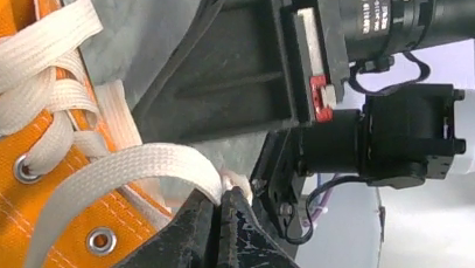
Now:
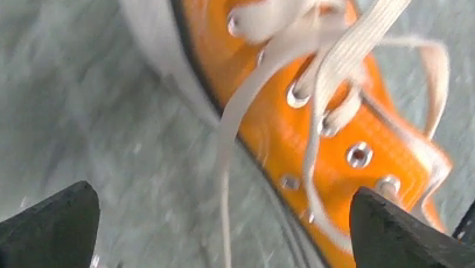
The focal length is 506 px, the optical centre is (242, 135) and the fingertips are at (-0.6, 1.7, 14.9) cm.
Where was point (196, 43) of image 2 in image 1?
out of view
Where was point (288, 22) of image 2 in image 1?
[19, 81]
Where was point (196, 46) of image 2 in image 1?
out of view
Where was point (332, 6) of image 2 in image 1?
[68, 69]
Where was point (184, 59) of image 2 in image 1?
out of view
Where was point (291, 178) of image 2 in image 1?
out of view
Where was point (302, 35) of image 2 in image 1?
[36, 96]
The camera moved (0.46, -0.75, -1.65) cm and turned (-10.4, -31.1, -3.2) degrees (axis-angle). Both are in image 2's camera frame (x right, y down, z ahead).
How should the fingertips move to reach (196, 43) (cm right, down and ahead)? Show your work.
Same point in image 1: out of view, so can't triangulate
Depth by eye ≈ 16.5 cm
Right of the camera = (x - centre x) * depth / focal length = (196 - 242) * 16.5 / 506 = -1.5 cm
Down from the camera = (y - centre y) * depth / focal length = (43 - 135) * 16.5 / 506 = -3.0 cm
From the fingertips = (right, down, depth) - fingertips = (-1.5, -3.0, 16.5) - (-0.6, 1.7, 14.9) = (-0.9, -4.7, 1.6) cm
Would closing now pinch that exact spot? no
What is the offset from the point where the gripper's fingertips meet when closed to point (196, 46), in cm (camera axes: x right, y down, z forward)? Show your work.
Same point in image 1: out of view, so can't triangulate
Depth by eye ≈ 16.5 cm
Right of the camera = (x - centre x) * depth / focal length = (196 - 242) * 16.5 / 506 = -1.5 cm
Down from the camera = (y - centre y) * depth / focal length = (46 - 135) * 16.5 / 506 = -2.9 cm
From the fingertips = (right, down, depth) - fingertips = (-1.5, -2.9, 16.5) - (-0.6, 1.7, 14.9) = (-0.9, -4.6, 1.6) cm
Would closing now pinch that exact spot? no
